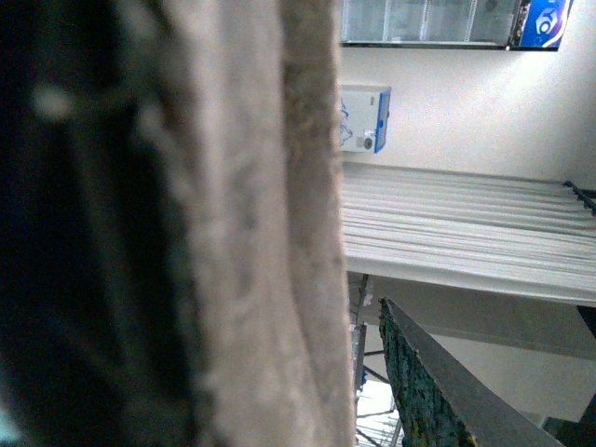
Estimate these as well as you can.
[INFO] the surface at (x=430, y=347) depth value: 81 mm
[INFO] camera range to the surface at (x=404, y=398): 84 mm
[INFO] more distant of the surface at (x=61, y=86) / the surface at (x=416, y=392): the surface at (x=416, y=392)
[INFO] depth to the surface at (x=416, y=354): 78 mm
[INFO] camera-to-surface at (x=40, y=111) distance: 56 mm
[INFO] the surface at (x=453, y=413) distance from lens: 65 mm
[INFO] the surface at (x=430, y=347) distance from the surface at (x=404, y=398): 14 mm
